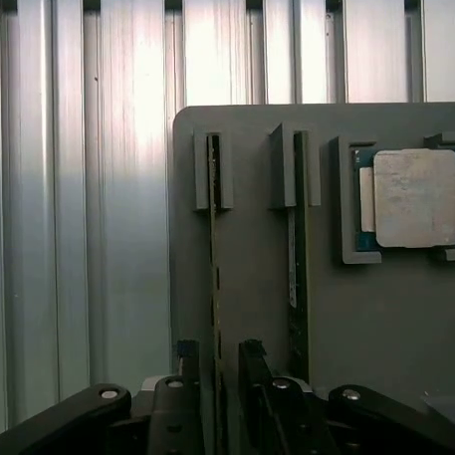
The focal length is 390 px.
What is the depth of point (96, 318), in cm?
19.0
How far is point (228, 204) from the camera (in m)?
0.161
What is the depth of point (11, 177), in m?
0.190
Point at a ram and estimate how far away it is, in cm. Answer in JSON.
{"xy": [215, 267], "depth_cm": 17.0}
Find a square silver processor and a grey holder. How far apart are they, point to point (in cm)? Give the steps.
Square silver processor: pixel (415, 198), depth ~ 17.1 cm
Grey holder: pixel (253, 306), depth ~ 18.2 cm
Gap in the image plane ~ 8.5 cm
Depth gap = 18.2 - 17.1 = 1.1 cm
Distance = sqrt(gap in the image plane**2 + depth gap**2) = sqrt(8.5**2 + 1.1**2) = 8.6 cm
